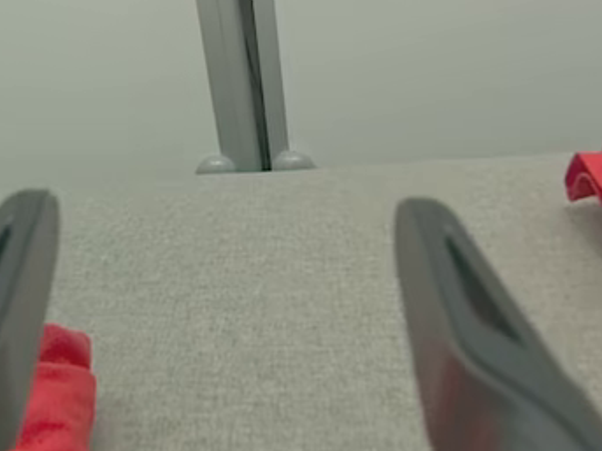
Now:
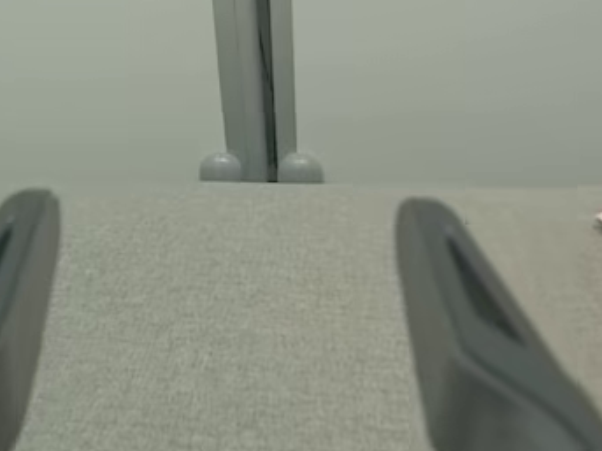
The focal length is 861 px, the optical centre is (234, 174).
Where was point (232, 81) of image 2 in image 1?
[221, 85]
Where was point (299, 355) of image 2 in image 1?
[309, 313]
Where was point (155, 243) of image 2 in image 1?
[163, 228]
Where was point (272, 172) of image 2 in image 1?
[267, 166]
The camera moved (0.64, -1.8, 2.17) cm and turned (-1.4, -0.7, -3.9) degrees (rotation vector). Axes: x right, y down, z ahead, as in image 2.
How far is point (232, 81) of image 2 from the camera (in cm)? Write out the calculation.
Same point in image 1: (221, 85)
Lens distortion: small
Without the rotation = (221, 85) rotated by (1.4, 0.7, 3.9) degrees = (238, 63)
Parallax in y = 63 − 81 = -18 px
Pixels from centre = 63 − 174 = -111 px
Depth = (focal length × move down − pixels from centre × move ahead) / parallax = (861 × (-1.8) − (-111) × 2.17) / (-18) = (-1549.8 − (-240.87)) / (-18) = -1308.93 / (-18) = 72.7 cm
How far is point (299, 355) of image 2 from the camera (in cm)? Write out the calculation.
Same point in image 1: (309, 313)
Lens distortion: small
Without the rotation = (309, 313) rotated by (1.4, 0.7, 3.9) degrees = (310, 297)
Parallax in y = 297 − 355 = -58 px
Pixels from centre = 297 − 174 = 123 px
Depth = (focal length × move down − pixels from centre × move ahead) / parallax = (861 × (-1.8) − 123 × 2.17) / (-58) = (-1549.8 − 266.91) / (-58) = -1816.71 / (-58) = 31.3 cm
